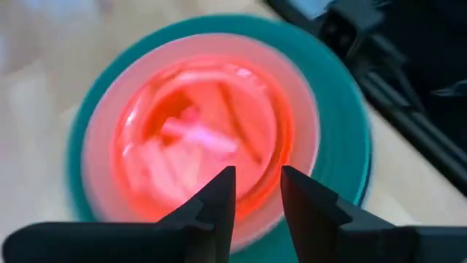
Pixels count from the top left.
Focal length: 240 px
### Tell me if the tool tip is pointed at the pale pink plate at (306, 120) with no more than 31 mm of miss. Format: JSON
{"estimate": false}

### Tell me if the tool tip is pointed at the dark green plate at (343, 109) with no more than 48 mm of miss. Format: JSON
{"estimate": false}

### How far is it, along the gripper's heading, from the fingertips to the dark green plate at (343, 109), in millimeters? Format: JSON
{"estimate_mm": 86}

